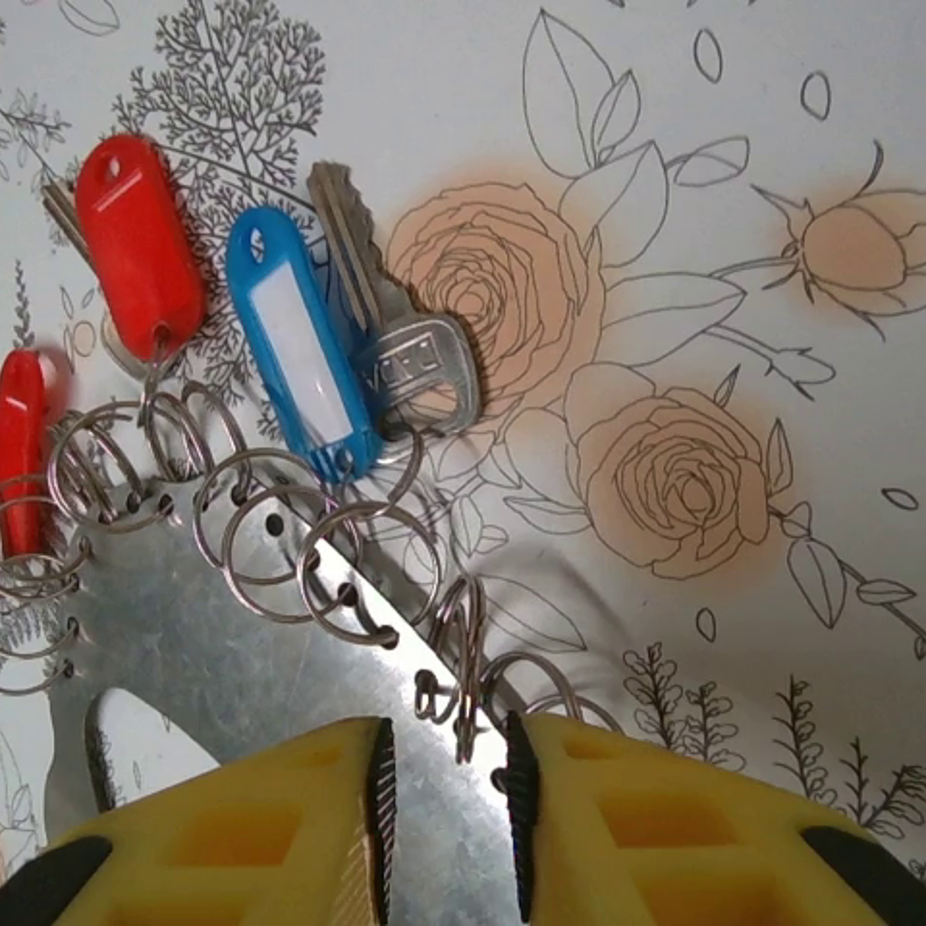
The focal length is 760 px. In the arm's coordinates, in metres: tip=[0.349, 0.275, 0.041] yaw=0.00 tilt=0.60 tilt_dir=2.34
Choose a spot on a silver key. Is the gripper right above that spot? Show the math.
Silver key: at (417, 355)
Where the gripper would land: (526, 684)
Offset right in the image ≈ -0.018 m
Offset up in the image ≈ 0.052 m
Image right, in the arm's axes = (cos(yaw), sin(yaw)) = (cos(0.00), sin(0.00)) = (1.000, 0.000)
Image up, in the arm's axes = (-sin(yaw), cos(yaw)) = (0.000, 1.000)
Move = offset right · image right + offset up · image up = -0.018 · (1.000, 0.000) + 0.052 · (0.000, 1.000) = (-0.018, 0.052) m
Goal = tip + move = (0.349, 0.275) + (-0.018, 0.052) = (0.331, 0.327) m
Distance to move = √((-0.018)² + 0.052²) = 0.055 m
Lined up (within 0.02 m)? 0.055 ≥ 0.02, so no
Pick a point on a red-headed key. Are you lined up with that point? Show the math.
Red-headed key: at (141, 259)
Where the gripper would land: (526, 684)
Offset right in the image ≈ -0.075 m
Offset up in the image ≈ 0.074 m
Image right, in the arm's axes = (cos(yaw), sin(yaw)) = (cos(0.00), sin(0.00)) = (1.000, 0.000)
Image up, in the arm's axes = (-sin(yaw), cos(yaw)) = (0.000, 1.000)
Move = offset right · image right + offset up · image up = -0.075 · (1.000, 0.000) + 0.074 · (0.000, 1.000) = (-0.075, 0.074) m
Goal = tip + move = (0.349, 0.275) + (-0.075, 0.074) = (0.274, 0.349) m
Distance to move = √((-0.075)² + 0.074²) = 0.105 m
Lined up (within 0.02 m)? 0.105 ≥ 0.02, so no
